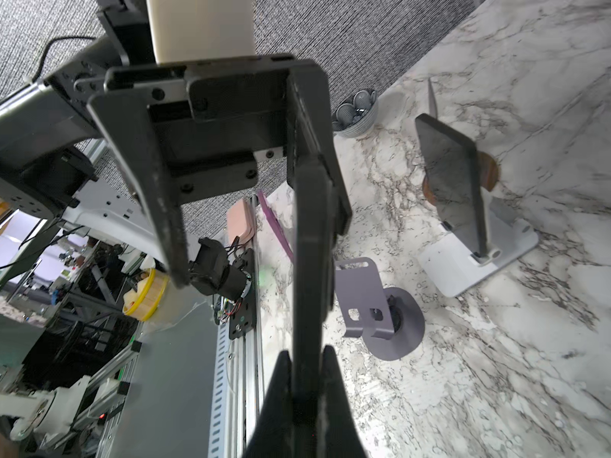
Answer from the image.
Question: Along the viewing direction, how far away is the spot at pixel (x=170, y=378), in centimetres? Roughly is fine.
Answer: About 59 centimetres.

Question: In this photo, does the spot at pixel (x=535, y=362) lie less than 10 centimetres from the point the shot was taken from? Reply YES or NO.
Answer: NO.

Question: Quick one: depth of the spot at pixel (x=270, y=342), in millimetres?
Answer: The camera is 450 millimetres from the spot at pixel (x=270, y=342).

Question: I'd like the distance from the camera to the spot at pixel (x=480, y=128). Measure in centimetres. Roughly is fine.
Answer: Approximately 39 centimetres.

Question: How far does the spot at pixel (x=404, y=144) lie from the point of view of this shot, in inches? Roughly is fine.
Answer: Around 19 inches.

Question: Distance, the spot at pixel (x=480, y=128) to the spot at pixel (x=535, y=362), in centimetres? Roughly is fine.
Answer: Somewhere around 30 centimetres.

